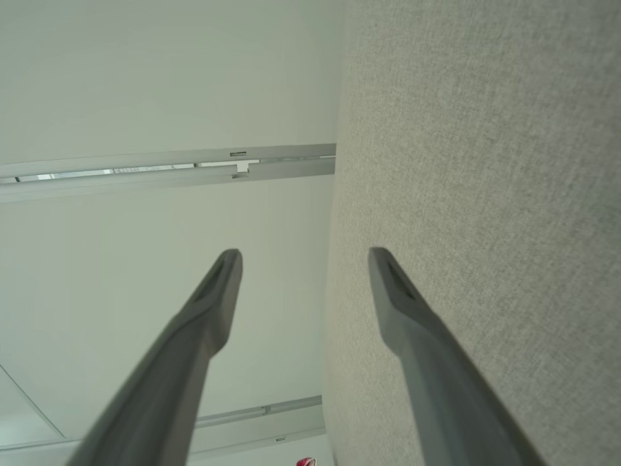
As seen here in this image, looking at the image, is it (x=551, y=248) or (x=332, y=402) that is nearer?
(x=551, y=248)

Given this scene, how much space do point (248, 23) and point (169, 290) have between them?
611 millimetres

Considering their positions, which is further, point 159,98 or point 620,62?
point 159,98

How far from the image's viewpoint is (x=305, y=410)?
115.6 cm

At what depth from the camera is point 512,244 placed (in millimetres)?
141

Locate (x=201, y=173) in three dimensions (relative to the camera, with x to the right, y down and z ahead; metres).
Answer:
(-0.225, -0.123, 0.645)

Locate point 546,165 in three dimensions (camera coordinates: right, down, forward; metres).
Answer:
(0.088, -0.025, 0.122)

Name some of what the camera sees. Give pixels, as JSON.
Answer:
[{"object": "garment", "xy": [305, 461]}]

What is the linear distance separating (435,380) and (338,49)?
64.3 cm

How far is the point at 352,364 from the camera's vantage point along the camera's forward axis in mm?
366

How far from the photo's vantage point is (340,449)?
1.483 ft

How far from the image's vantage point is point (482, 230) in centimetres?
15.7

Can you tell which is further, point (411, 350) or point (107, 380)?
point (107, 380)

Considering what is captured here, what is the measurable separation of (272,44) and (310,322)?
2.364 ft

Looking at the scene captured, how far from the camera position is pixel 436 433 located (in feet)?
0.21

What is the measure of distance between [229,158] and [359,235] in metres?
0.42

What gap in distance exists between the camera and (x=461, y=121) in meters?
0.16

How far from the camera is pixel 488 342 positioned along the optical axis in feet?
0.53
